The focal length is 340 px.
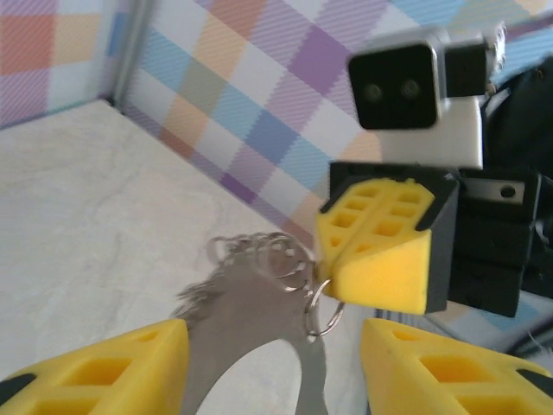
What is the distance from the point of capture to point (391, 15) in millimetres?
527

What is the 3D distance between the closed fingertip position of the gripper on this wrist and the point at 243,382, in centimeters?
40.8

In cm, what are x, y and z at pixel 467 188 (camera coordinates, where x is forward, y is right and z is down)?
(16.4, 9.5, -1.0)

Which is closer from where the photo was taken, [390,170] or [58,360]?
[58,360]

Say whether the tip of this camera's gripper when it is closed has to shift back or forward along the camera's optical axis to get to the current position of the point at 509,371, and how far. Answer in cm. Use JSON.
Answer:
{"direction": "back", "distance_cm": 3.0}

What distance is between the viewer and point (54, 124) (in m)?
0.583

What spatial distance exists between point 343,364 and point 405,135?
481mm

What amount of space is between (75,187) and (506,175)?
0.551 metres

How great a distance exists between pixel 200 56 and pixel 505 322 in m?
0.840

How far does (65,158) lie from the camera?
0.546 m

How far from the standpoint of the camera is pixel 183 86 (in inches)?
27.63

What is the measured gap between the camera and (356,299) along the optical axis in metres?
0.123

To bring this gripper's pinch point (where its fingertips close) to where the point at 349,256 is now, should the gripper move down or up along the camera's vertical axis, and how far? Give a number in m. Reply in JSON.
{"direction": "up", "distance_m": 0.018}

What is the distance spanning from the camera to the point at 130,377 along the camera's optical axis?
63mm

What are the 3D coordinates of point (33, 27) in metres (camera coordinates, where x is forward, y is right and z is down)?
(0.484, -0.343, -0.261)

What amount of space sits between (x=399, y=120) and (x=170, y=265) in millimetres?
428

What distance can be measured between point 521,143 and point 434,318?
672 mm

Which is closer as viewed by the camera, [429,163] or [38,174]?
[429,163]

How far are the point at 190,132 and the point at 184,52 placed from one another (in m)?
0.164

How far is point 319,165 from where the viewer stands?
694 millimetres

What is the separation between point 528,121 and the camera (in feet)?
0.638

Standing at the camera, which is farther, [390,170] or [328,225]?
[390,170]

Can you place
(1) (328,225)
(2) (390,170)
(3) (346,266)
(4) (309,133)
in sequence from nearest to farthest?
(3) (346,266) → (1) (328,225) → (2) (390,170) → (4) (309,133)

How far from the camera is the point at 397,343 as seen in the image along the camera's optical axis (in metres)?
0.074

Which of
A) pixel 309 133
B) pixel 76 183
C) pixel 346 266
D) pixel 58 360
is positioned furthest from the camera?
pixel 309 133

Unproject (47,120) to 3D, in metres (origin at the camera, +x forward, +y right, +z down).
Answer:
(0.582, -0.388, -0.153)

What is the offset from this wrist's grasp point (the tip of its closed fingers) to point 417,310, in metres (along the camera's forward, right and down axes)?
(0.034, 0.054, 0.003)
